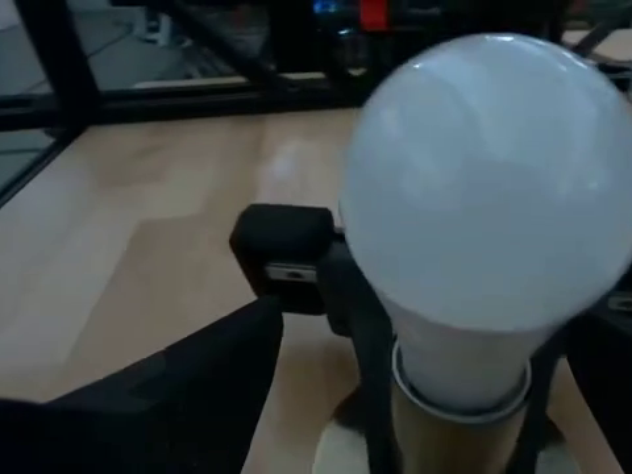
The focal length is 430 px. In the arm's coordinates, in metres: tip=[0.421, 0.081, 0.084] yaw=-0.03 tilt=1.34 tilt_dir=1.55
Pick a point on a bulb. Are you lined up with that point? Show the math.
Bulb: at (495, 198)
Going straight down, the gripper lands at: (420, 311)
Gap right in the picture ≈ 0.010 m
Gap up in the picture ≈ -0.020 m (as if seen from straight overhead; perspective puts the point's pixel above the landing spot)
Picture right, in the arm's axes = (cos(yaw), sin(yaw)) = (cos(-0.03), sin(-0.03)) = (1.000, -0.030)
Picture up, in the arm's axes = (-sin(yaw), cos(yaw)) = (0.030, 1.000)
Move = gap right × picture right + gap up × picture up = 0.010 × (1.000, -0.030) + (-0.020) × (0.030, 1.000) = (0.009, -0.020) m
Goal = tip + move = (0.421, 0.081) + (0.009, -0.020) = (0.430, 0.061) m
Distance to move = √(0.009² + (-0.020)²) = 0.022 m
Lined up (within 0.02 m)? 0.022 ≥ 0.02, so no
